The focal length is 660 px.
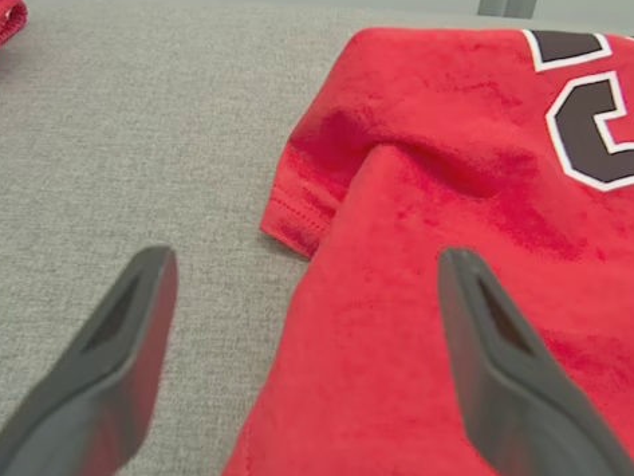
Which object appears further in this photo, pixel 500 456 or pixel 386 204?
pixel 386 204

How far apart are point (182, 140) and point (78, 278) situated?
89 mm

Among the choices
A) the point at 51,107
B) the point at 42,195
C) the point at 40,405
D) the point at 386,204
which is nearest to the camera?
the point at 40,405

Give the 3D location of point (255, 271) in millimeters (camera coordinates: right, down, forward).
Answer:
(-22, 12, 228)

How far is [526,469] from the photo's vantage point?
0.254 ft

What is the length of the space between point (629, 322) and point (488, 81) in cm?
9.6

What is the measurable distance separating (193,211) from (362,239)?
3.13 inches

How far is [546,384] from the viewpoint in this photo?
81mm

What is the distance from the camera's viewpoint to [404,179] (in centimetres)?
21.9

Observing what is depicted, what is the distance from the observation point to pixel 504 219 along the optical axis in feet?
0.74

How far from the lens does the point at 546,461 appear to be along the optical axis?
0.07 m

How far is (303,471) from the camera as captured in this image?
153 mm

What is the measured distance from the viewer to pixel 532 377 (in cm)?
8.2

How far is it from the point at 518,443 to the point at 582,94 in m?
0.19

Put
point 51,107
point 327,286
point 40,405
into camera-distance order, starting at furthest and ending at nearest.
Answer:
1. point 51,107
2. point 327,286
3. point 40,405

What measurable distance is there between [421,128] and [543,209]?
49 millimetres

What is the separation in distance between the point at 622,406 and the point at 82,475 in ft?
0.51

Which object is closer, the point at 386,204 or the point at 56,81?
the point at 386,204

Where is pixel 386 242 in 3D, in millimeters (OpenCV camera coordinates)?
(21, 1, 200)

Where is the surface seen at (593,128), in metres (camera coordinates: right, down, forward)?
(0.099, -0.040, 0.238)

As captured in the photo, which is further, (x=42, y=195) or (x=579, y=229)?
(x=42, y=195)

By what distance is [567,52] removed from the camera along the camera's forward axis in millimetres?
240

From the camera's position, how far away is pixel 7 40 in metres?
0.36
